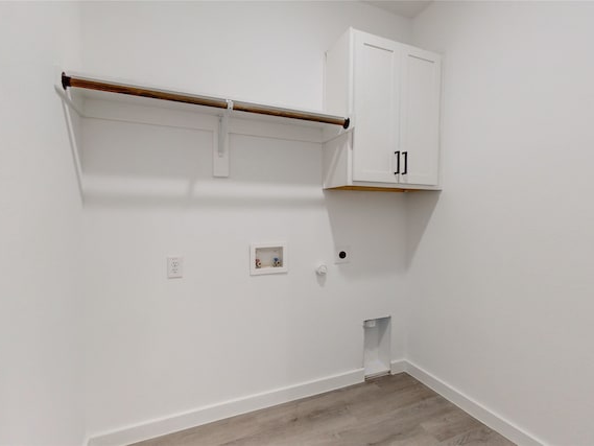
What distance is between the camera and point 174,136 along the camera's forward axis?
1.68 m

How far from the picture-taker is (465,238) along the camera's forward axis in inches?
75.4

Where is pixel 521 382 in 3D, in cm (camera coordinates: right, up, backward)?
(125, -89, -160)

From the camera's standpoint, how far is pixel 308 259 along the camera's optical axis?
2.05m

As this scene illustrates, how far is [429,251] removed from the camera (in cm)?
219

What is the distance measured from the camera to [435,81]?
6.63 feet

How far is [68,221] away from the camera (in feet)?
4.33

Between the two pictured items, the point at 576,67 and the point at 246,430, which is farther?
the point at 246,430

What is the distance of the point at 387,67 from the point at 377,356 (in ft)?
7.17

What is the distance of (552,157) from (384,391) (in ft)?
5.95

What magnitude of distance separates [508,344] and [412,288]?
76 cm

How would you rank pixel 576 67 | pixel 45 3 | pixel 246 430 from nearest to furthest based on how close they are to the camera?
pixel 45 3, pixel 576 67, pixel 246 430

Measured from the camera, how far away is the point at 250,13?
72.0 inches

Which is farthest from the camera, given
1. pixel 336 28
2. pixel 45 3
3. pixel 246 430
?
pixel 336 28

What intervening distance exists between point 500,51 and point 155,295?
2435 millimetres

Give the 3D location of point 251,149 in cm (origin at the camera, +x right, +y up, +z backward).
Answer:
(-29, 46, -185)

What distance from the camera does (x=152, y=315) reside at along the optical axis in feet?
5.49

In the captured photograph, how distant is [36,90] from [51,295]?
74cm

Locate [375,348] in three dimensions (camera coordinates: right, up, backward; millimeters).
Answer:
(653, -1042, -2425)

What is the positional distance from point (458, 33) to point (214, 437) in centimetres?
295

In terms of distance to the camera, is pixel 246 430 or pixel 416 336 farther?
pixel 416 336

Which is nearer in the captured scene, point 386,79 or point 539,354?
point 539,354

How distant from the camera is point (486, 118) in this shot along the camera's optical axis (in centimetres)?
177
